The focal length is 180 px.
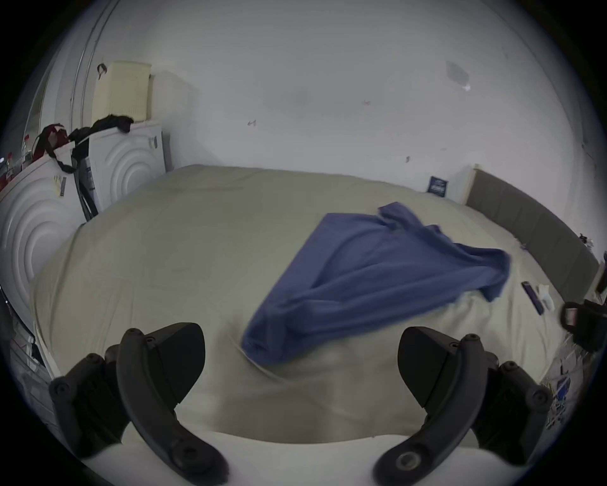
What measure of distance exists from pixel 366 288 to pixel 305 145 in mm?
947

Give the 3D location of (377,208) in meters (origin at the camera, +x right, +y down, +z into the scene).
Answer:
(0.247, -0.118, 0.563)

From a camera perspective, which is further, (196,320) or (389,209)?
(389,209)

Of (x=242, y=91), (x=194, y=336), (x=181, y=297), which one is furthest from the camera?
(x=242, y=91)

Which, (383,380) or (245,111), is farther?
(245,111)

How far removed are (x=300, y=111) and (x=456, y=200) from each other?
4.327 ft

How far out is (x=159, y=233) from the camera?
324 millimetres

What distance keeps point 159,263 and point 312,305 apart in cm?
27.8

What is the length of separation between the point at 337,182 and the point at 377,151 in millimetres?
428

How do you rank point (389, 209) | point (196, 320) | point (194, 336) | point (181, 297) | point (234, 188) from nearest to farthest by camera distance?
point (194, 336) → point (196, 320) → point (181, 297) → point (389, 209) → point (234, 188)

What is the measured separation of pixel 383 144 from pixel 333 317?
108.9cm

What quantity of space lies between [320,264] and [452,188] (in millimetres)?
1392

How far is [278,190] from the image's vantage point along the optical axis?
1.950ft

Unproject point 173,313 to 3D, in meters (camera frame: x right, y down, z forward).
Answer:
(-0.176, 0.093, 0.188)

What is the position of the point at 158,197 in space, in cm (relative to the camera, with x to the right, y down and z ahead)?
(-51.4, -16.3, 48.5)

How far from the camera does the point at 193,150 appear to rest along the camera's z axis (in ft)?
3.11

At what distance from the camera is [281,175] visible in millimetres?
802

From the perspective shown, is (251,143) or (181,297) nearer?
(181,297)

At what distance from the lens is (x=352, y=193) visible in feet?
2.20

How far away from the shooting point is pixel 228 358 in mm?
160

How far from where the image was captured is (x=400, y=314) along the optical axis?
0.716 ft

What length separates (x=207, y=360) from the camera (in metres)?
0.15

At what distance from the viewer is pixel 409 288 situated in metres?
0.24
